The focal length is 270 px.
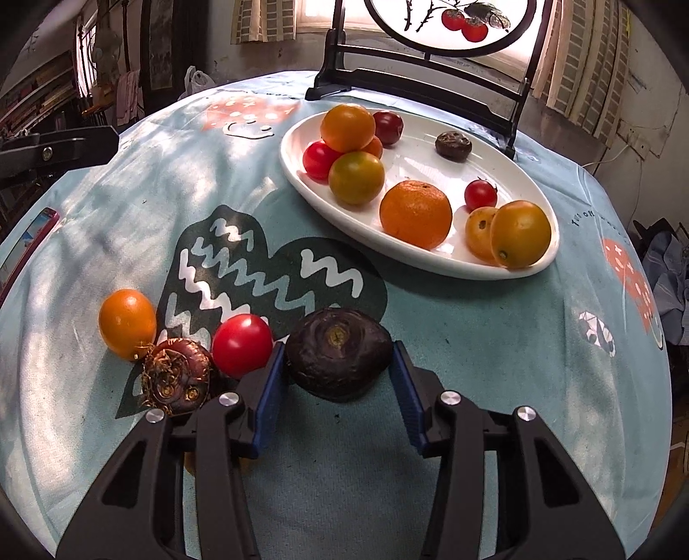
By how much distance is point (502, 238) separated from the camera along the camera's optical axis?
0.122 metres

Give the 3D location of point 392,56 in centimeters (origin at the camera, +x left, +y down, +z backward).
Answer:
(-8.8, -38.3, -32.3)

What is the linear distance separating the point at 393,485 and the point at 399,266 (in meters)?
0.126

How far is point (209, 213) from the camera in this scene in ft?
0.592

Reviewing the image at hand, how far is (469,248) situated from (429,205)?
5.7cm

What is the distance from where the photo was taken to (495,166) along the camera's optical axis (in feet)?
0.812

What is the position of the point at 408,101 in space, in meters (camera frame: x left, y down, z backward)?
(-0.133, -0.355, -0.425)

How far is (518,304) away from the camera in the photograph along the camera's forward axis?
153mm

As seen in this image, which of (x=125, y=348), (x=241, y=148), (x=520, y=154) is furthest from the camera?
(x=520, y=154)

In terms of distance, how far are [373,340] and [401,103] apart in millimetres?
479

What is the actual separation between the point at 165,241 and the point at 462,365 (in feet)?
0.694

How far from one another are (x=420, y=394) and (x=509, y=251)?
93 millimetres

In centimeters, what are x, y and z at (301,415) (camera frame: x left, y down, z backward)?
(1.8, 6.2, -10.9)

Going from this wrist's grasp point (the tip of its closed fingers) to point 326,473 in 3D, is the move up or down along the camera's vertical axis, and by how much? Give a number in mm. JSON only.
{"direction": "down", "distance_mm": 47}

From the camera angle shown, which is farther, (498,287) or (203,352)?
(498,287)

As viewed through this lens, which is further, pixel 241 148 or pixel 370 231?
pixel 241 148

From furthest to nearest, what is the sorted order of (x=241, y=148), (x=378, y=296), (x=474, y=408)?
(x=241, y=148) → (x=378, y=296) → (x=474, y=408)

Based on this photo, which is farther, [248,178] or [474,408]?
[248,178]

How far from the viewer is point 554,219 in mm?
176

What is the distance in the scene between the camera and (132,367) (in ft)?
0.349

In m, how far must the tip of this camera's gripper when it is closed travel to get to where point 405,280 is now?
0.061

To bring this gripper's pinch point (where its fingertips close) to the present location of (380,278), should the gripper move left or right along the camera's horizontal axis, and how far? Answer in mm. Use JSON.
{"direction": "right", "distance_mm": 22}

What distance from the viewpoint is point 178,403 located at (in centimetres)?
8.8

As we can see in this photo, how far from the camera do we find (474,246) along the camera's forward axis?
0.164 metres

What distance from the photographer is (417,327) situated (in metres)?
0.139

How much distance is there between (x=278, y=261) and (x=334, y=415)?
9.4 cm

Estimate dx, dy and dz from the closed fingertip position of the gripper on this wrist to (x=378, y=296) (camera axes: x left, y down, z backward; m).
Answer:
(-0.019, -0.028, -0.017)
